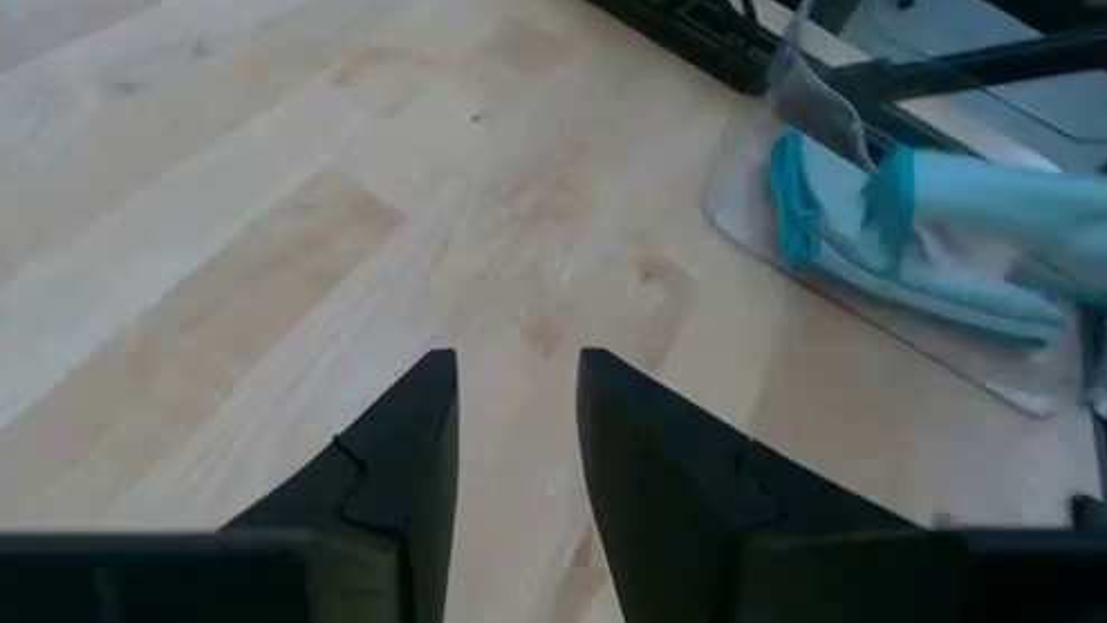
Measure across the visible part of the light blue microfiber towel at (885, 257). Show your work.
Real span: about 17.0 cm
Endpoints: (769, 180), (1015, 344)
Span in the image = sqrt((1015 - 769)^2 + (344 - 180)^2) = 296 px
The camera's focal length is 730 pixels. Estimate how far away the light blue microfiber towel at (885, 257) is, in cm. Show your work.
Depth = focal length * real span / span in the image = 730 * 17.0 / 296 = 41.9 cm
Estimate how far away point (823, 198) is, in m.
0.42
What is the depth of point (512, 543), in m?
0.27
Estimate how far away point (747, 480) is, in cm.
6.6
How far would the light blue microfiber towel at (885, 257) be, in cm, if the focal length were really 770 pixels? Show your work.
Depth = focal length * real span / span in the image = 770 * 17.0 / 296 = 44.2 cm
